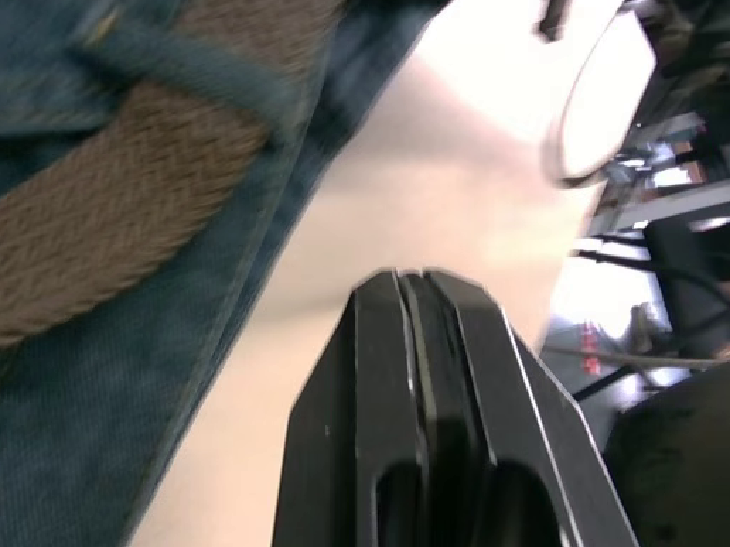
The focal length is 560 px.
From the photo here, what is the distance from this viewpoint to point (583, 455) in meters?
0.06

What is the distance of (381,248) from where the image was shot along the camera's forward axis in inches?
10.17

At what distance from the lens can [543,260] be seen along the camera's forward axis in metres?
0.35

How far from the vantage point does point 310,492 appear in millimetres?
58

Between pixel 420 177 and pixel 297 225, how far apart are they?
93 millimetres

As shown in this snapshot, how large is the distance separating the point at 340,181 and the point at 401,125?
0.06 meters

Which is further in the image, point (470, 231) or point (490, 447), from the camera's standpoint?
point (470, 231)

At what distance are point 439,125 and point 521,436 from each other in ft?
0.89

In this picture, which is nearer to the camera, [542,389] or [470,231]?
[542,389]

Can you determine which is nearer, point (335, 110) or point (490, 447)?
point (490, 447)

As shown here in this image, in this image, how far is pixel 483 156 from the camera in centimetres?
33.3

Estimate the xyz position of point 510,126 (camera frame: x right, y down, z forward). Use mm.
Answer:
(94, -96, 361)

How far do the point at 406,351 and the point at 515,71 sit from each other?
358 millimetres

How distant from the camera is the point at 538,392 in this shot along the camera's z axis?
0.07 m

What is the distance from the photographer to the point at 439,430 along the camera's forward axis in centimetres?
6.2

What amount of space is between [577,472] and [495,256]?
0.27 m

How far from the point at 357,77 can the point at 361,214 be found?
59 millimetres

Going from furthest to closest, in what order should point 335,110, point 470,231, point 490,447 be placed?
point 470,231 > point 335,110 > point 490,447

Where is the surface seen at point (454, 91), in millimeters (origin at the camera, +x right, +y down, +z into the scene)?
(53, -108, 327)

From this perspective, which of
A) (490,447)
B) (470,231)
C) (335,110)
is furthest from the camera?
(470,231)

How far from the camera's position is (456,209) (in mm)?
305

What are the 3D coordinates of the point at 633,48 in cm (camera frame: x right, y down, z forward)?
(25.4, -21.4, 52.0)

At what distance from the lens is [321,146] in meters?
0.23
